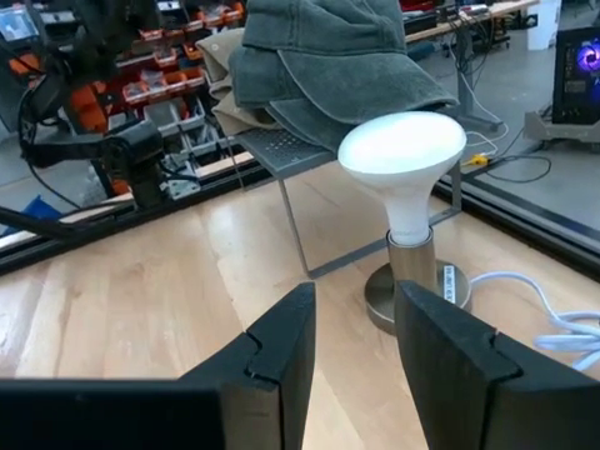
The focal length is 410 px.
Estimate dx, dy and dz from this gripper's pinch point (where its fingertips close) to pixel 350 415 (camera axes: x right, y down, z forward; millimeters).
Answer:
(23, 123, 189)

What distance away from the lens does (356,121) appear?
38.7 centimetres

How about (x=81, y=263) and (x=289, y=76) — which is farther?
(x=81, y=263)

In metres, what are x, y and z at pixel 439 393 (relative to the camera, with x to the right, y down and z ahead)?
(0.027, 0.032, 0.075)

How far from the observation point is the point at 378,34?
408 millimetres

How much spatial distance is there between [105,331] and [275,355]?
464mm

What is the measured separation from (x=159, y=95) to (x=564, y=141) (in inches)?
96.97

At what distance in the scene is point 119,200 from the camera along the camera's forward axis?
0.776 m

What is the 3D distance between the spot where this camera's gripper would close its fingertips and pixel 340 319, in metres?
0.289

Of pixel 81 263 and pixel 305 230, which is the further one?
pixel 81 263

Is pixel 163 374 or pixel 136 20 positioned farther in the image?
pixel 136 20

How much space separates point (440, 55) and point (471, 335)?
4094 mm

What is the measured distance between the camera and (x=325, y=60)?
39.5cm

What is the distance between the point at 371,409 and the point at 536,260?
226 mm

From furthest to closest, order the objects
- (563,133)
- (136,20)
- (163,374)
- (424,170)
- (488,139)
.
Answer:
(488,139)
(563,133)
(136,20)
(163,374)
(424,170)

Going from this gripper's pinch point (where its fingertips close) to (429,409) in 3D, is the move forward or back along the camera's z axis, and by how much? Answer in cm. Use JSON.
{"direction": "back", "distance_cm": 2.9}

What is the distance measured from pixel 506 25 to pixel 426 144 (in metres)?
3.236

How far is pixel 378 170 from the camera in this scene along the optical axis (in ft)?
0.906

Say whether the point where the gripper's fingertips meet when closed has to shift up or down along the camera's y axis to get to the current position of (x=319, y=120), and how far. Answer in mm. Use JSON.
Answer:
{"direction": "up", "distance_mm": 125}

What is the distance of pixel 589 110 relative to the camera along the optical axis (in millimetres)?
2181

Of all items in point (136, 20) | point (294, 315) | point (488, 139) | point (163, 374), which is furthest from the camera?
point (488, 139)

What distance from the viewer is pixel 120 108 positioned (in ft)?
7.612

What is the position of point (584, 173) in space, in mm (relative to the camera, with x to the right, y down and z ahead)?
(1535, -280, 2095)

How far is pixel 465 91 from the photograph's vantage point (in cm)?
303.3

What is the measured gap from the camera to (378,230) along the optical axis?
50.7 cm

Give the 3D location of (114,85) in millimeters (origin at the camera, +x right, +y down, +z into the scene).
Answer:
(-1024, -771, 2247)

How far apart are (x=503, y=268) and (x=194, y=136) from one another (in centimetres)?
224.9
